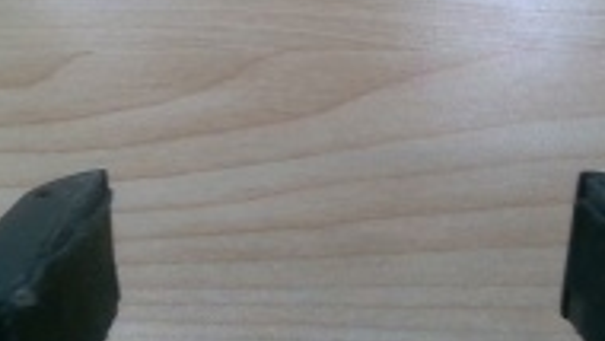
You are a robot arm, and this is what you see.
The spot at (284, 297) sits 13.1 centimetres from the camera.
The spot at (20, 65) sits 18.9 centimetres from the camera.
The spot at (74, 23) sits 19.7 centimetres from the camera.
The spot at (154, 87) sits 17.5 centimetres from the camera.
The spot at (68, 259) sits 7.8 centimetres from the camera.
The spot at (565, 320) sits 12.1 centimetres from the camera.
